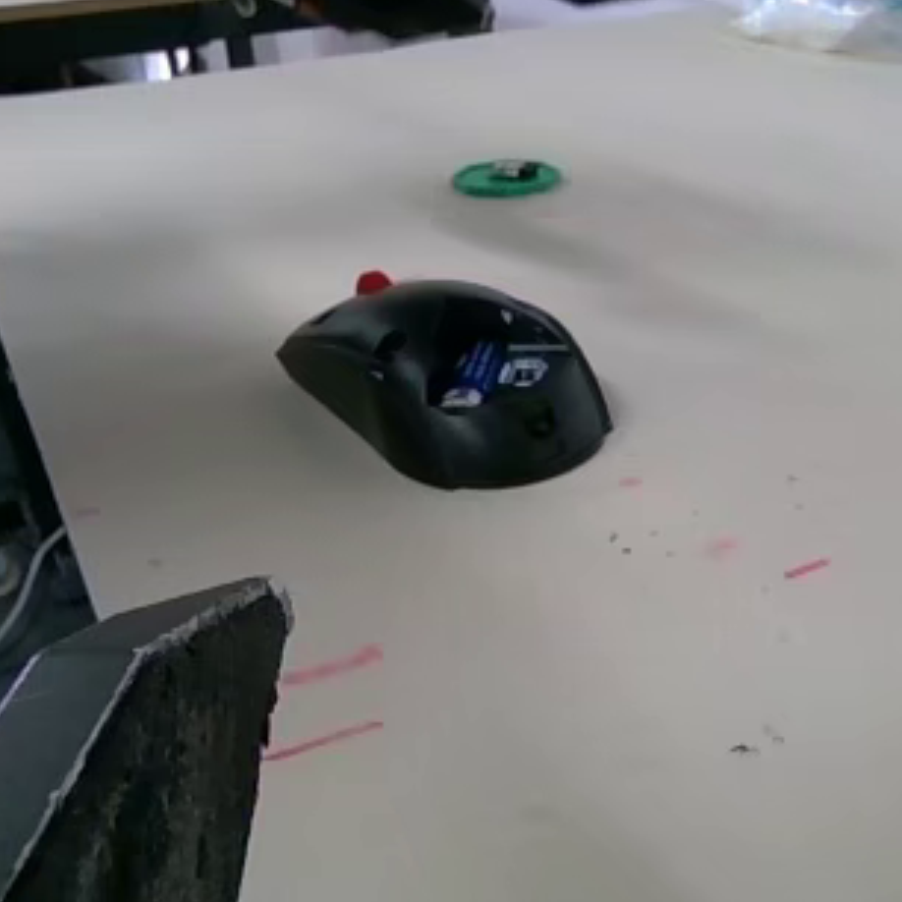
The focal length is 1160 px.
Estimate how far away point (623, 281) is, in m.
0.410
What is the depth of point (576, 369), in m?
0.304
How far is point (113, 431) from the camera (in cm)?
32.5
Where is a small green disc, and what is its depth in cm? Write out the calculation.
Pixel: (502, 178)
Edges: (452, 179), (561, 179)
Apparent size = 561 - 452 = 109 px
Actual size ~ 5.0 cm
Distance from the camera = focal length * actual size / apparent size = 1160 * 5.0 / 109 = 53.2 cm
